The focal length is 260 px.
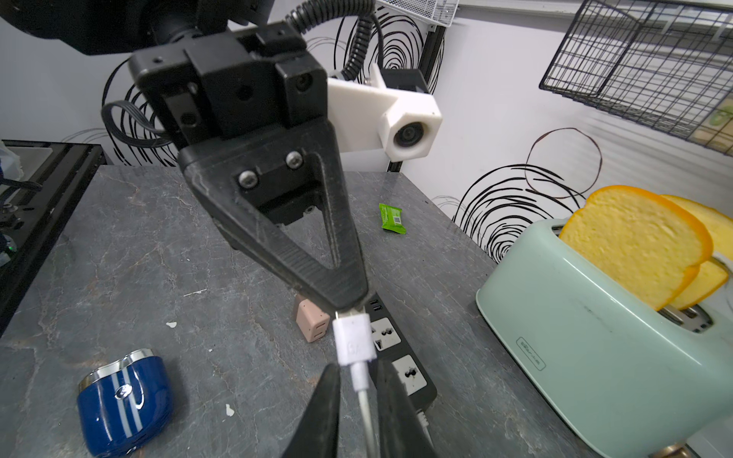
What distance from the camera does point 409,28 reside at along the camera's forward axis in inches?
25.34

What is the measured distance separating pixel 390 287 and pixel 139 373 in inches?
12.30

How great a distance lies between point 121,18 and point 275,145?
0.121 m

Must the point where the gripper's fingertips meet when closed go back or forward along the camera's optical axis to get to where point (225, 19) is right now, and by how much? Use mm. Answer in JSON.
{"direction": "forward", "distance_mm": 44}

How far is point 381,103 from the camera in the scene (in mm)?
147

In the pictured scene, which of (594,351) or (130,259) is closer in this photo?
(594,351)

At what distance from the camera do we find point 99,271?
0.318 metres

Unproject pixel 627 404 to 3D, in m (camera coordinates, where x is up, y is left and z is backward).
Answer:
(-0.162, -0.265, -0.252)

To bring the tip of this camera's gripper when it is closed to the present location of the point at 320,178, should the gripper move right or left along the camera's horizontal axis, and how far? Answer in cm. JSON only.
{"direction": "left", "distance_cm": 1.9}

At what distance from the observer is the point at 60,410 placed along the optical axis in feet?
0.710

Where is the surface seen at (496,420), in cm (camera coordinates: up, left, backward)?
(-20.9, -16.0, -29.8)

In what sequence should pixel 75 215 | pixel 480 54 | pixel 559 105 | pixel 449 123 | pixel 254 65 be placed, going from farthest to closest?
pixel 449 123 → pixel 480 54 → pixel 559 105 → pixel 75 215 → pixel 254 65

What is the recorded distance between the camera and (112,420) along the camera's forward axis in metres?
0.197

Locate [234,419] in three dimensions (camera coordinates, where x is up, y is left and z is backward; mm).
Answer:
(-167, 117, -239)

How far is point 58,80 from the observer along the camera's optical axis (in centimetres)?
45.2

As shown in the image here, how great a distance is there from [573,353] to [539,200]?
0.988ft

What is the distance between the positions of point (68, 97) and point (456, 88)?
80.4 cm

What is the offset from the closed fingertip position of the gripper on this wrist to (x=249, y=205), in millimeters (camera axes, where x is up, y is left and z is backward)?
(59, 44, -7)

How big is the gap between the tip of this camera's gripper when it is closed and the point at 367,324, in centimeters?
1.7

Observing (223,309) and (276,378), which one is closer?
(276,378)

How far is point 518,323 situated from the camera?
13.49 inches

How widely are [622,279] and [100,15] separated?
18.06 inches

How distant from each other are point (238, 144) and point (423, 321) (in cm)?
34.9

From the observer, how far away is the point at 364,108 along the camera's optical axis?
0.473 ft

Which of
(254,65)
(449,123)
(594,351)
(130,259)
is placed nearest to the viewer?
(254,65)

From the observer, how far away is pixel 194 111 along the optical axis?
0.334ft

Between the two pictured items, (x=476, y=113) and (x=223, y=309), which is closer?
(x=223, y=309)
